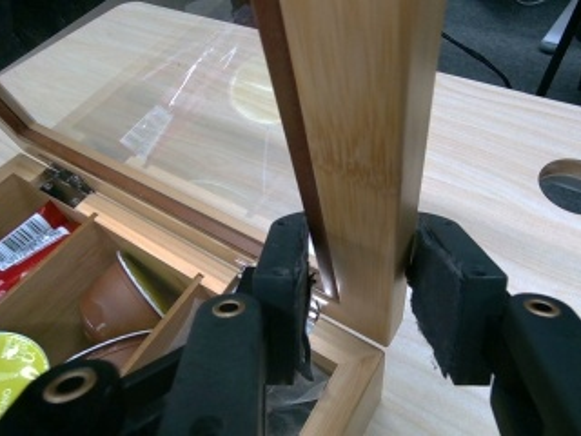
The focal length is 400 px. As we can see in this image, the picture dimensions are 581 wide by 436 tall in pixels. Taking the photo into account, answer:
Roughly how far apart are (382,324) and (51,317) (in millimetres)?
165

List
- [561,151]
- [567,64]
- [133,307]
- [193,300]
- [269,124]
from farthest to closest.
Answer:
[567,64] > [269,124] > [561,151] > [133,307] > [193,300]

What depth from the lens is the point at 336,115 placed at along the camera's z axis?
2.43 inches

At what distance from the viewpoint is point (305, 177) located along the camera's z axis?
78 millimetres

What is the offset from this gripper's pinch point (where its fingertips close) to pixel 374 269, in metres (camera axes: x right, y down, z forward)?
(0.000, 0.005, -0.022)

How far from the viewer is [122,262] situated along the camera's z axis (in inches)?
7.60

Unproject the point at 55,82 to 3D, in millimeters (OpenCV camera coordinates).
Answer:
(-239, -139, 425)

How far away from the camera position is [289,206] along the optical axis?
0.912 feet

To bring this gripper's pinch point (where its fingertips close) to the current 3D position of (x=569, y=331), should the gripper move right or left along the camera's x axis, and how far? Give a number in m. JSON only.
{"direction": "right", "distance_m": 0.024}

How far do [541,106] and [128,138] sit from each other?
1.131 ft

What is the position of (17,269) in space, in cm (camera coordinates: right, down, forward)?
(-12.9, 2.5, 19.8)

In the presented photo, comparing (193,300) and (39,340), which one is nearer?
(193,300)

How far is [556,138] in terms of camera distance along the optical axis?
0.902 feet

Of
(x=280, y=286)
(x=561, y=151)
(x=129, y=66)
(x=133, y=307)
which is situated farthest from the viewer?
(x=129, y=66)

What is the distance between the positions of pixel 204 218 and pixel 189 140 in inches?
7.06

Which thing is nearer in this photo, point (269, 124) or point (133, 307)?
point (133, 307)

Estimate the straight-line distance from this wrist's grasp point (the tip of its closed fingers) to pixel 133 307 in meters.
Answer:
0.12

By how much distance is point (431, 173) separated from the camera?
27.4 cm

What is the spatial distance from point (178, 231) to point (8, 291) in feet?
0.25

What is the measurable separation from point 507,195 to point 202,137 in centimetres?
24.0

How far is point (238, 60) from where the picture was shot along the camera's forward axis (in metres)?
0.40

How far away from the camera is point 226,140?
330 mm

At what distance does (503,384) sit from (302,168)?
0.176 feet

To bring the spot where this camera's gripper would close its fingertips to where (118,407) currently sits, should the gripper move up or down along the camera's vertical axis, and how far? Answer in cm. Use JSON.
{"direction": "down", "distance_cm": 2.1}

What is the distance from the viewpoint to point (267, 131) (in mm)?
329

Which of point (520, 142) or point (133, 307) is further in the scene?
point (520, 142)

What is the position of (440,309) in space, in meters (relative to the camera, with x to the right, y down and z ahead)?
(0.030, 0.018, 0.076)
